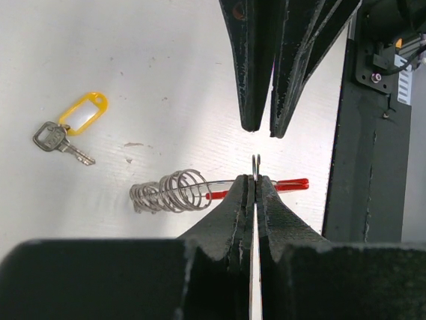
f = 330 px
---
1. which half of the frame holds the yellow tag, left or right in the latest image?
left
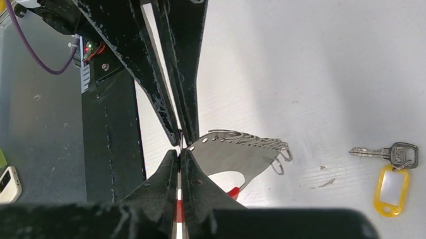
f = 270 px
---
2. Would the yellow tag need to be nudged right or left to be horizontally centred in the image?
left
